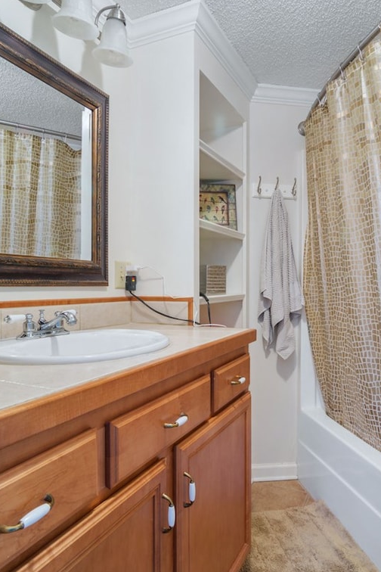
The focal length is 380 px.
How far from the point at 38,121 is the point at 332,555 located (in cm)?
199

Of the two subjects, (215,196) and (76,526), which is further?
(215,196)

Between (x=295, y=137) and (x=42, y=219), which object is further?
(x=295, y=137)

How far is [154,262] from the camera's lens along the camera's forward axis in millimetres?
1681

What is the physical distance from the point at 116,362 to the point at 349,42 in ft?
6.34

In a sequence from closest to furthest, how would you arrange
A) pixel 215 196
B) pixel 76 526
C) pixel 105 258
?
pixel 76 526, pixel 105 258, pixel 215 196

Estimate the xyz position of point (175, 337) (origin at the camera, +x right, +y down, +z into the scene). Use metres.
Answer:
(-0.05, 0.16, 1.20)

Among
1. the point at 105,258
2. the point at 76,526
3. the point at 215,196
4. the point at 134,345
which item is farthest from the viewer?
the point at 215,196

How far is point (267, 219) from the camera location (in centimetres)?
221

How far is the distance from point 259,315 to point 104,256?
105 cm

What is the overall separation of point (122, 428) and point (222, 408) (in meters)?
0.54

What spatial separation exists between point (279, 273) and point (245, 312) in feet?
0.97

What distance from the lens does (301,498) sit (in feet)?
6.52

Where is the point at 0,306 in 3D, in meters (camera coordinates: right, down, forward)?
(-0.56, 0.06, 1.13)

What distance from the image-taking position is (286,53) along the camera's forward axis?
6.21 ft

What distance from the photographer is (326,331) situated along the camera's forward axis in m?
1.97

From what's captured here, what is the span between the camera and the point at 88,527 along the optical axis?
2.08 ft

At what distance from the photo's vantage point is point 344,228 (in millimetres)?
1732

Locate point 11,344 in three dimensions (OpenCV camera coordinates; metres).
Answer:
(-0.46, 0.15, 0.98)

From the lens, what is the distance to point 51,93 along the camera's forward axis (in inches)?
51.6

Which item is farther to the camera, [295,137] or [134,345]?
[295,137]

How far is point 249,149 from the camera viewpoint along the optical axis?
2.23m

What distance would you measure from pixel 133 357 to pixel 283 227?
5.14 feet
